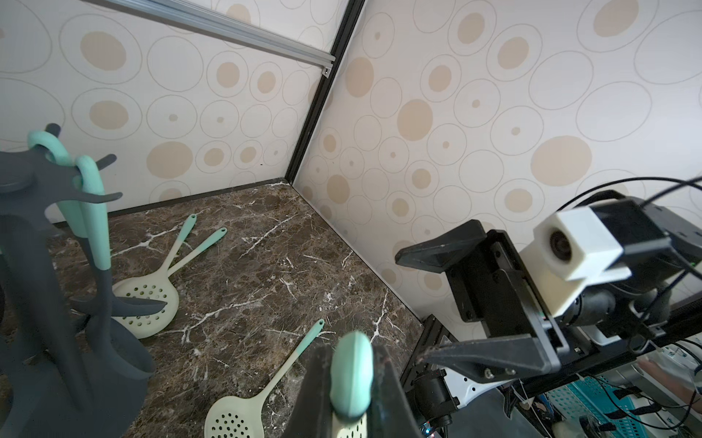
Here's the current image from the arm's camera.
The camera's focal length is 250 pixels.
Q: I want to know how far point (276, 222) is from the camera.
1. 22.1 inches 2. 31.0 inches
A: 2
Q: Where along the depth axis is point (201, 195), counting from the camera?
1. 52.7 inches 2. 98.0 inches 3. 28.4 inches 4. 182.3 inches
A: 3
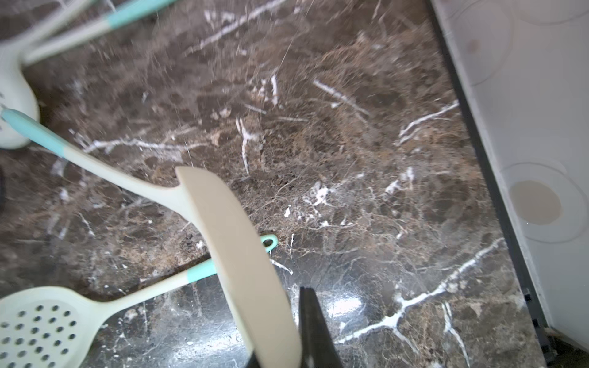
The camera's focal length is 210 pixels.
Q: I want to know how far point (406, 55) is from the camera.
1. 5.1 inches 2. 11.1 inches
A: 2
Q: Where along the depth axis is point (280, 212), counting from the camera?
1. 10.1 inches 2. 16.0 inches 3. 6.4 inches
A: 1
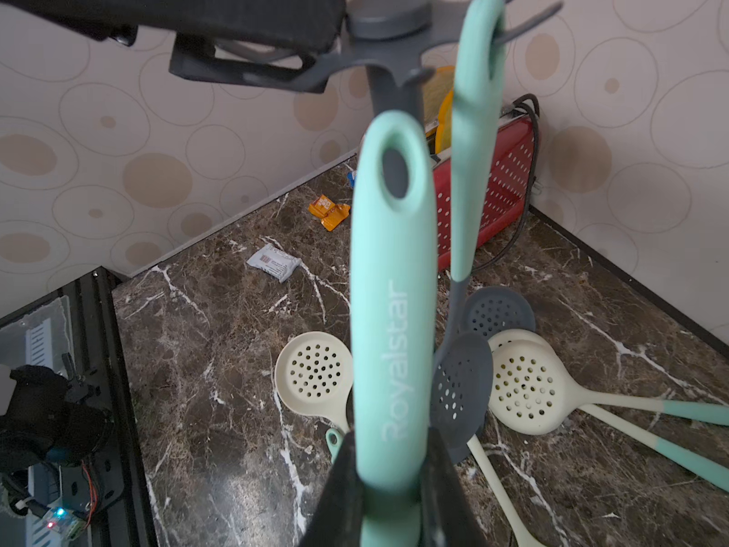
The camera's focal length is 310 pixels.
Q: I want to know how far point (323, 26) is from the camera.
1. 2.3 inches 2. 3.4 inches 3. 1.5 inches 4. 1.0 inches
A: 2
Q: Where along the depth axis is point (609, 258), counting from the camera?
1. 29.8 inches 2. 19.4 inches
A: 2
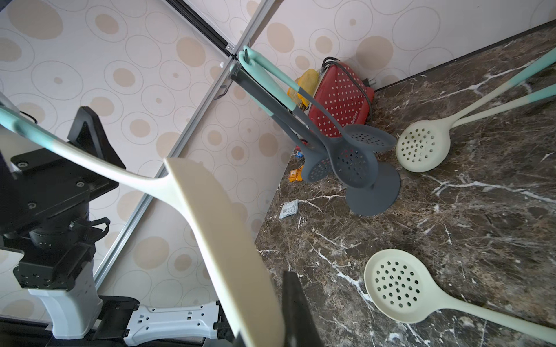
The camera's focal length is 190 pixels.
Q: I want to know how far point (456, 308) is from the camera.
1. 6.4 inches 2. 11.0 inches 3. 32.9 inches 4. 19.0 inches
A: 2
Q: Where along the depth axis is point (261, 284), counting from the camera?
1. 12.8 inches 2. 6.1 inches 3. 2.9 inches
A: 3
